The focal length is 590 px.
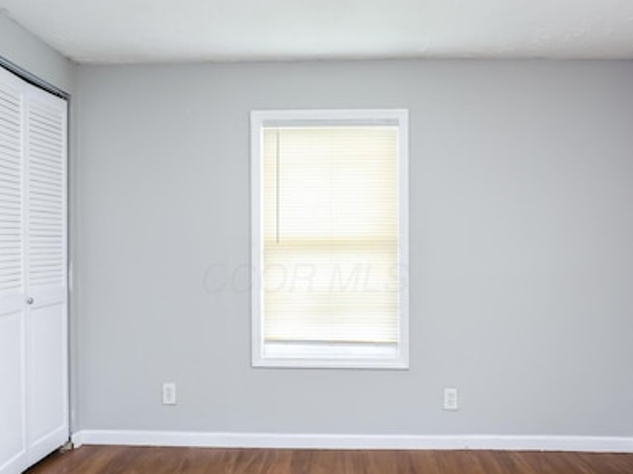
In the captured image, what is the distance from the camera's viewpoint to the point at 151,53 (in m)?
3.66

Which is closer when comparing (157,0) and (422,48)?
(157,0)

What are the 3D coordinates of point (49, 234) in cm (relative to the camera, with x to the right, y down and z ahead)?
(-161, -1, 356)

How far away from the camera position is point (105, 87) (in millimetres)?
3897

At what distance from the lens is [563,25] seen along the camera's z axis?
3244 mm

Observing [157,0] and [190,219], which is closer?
[157,0]

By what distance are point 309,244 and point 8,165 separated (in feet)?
5.89

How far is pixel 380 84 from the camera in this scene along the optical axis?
382cm

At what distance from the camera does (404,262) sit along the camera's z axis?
12.4 feet

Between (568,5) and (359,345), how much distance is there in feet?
7.34

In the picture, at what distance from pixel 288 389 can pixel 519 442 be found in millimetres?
1496

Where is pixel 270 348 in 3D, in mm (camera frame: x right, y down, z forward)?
(-306, 747, 3904)

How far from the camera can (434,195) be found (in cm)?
379

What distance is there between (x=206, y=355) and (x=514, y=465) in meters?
2.00

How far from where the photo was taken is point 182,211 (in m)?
3.84

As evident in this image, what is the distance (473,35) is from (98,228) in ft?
8.41

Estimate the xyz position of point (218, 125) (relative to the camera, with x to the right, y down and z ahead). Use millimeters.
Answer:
(-631, -712, 3852)

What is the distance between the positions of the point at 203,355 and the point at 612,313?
8.53ft

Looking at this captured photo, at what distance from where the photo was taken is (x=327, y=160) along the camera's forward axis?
12.8ft

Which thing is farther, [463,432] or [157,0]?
[463,432]

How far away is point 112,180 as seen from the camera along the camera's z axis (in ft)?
12.7
